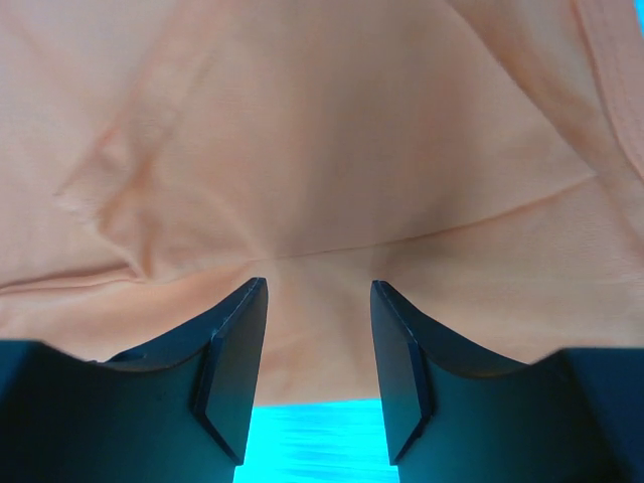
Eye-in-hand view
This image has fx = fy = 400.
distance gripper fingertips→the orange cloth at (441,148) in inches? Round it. 3 inches
